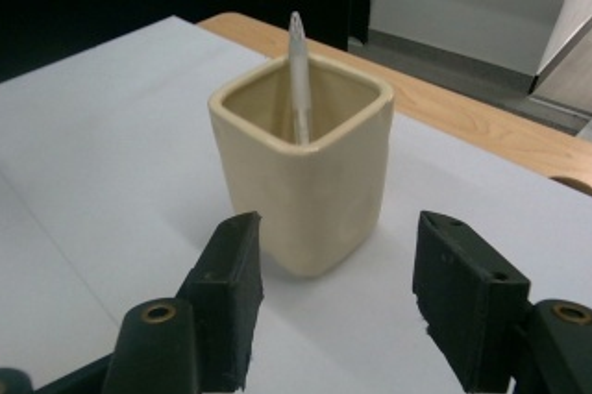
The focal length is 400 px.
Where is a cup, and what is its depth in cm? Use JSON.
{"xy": [306, 161], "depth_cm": 18.3}
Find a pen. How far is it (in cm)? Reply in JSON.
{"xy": [298, 76], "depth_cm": 23.6}
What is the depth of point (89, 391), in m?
0.063
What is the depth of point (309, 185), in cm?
19.3
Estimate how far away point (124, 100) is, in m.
0.424
